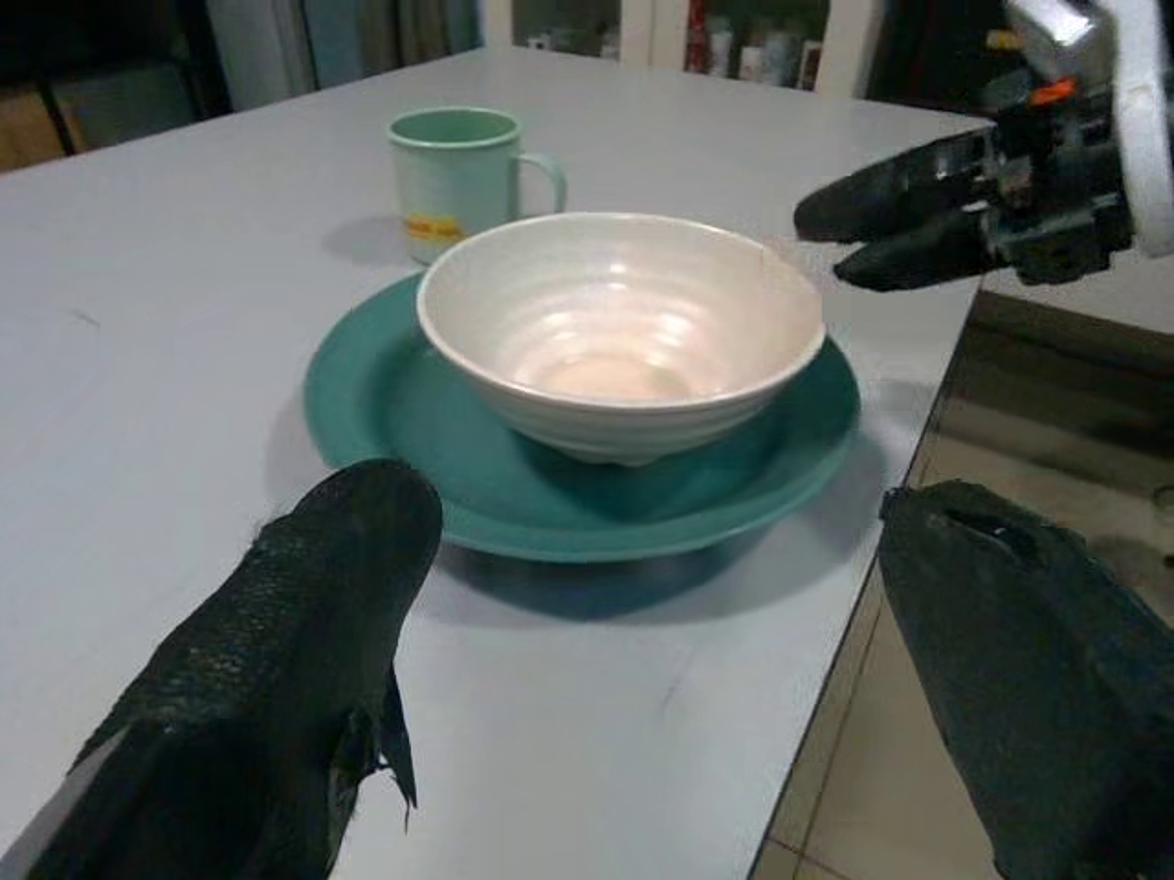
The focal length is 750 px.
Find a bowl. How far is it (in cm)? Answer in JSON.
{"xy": [626, 338], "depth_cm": 33.3}
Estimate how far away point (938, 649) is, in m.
0.085
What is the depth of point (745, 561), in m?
0.264
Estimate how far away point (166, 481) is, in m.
0.289
